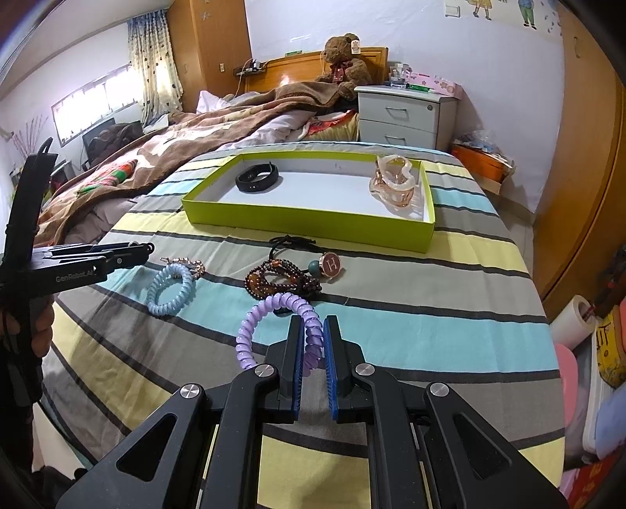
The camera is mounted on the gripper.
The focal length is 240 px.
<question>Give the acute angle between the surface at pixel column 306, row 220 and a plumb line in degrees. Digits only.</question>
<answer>2</answer>
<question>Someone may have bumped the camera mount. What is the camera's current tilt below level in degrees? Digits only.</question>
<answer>43</answer>
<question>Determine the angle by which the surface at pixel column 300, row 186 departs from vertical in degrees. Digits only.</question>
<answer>89</answer>
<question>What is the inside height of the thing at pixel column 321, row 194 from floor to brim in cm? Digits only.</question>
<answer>3.1</answer>
